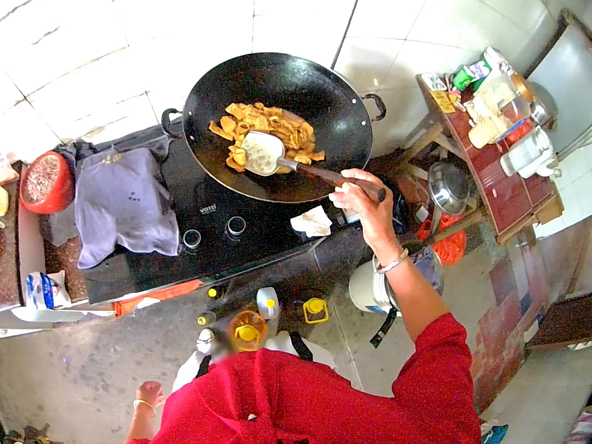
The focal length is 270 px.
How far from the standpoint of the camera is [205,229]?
2.764 feet

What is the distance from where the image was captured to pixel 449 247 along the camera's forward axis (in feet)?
4.675

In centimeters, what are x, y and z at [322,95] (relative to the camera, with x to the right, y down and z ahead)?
(8.0, -33.3, 64.9)

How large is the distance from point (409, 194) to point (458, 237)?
42.1 centimetres

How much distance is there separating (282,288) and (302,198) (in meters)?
0.737

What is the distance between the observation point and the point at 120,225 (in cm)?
50.7

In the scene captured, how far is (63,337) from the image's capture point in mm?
922

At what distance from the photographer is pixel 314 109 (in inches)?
25.81

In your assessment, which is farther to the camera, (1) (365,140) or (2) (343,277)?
(2) (343,277)

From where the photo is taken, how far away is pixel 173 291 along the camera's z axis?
3.451ft

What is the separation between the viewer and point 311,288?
1.308 m

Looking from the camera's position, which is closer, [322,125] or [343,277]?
[322,125]

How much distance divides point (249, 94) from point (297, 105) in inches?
5.17

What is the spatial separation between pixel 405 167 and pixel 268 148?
4.095 feet

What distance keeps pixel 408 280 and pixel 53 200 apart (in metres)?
0.897

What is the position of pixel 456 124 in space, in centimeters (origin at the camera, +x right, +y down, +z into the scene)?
(74.1, -41.8, 98.3)

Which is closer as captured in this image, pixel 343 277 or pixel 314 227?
pixel 314 227

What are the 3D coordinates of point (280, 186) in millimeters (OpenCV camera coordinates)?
(-35, -84, 620)

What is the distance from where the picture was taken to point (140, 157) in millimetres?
564

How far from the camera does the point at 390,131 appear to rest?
1375 mm

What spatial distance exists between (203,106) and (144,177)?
0.222m
